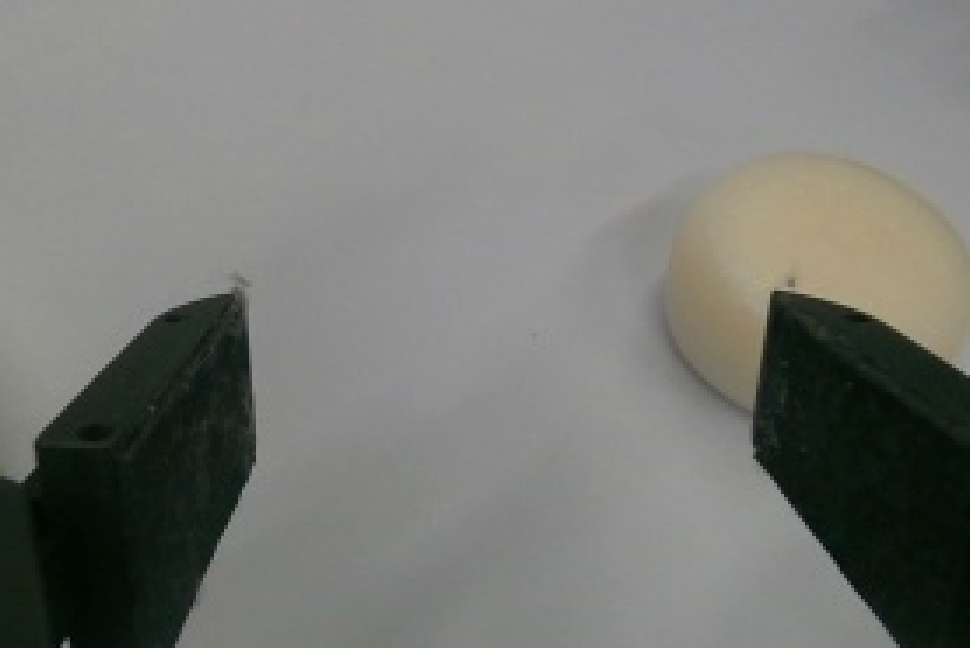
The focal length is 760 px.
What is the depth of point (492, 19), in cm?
27.8
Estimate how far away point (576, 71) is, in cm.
26.2
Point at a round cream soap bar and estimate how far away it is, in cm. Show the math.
Position in the image: (810, 225)
Edge pixels: (667, 306), (955, 232)
Size in the image = √((955 − 667)² + (306 − 232)²) = 297 px
Real size ≈ 6.8 cm
Distance = focal length × real size ÷ size in the image = 760 × 6.8 ÷ 297 = 17.4 cm
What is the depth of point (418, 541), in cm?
16.6
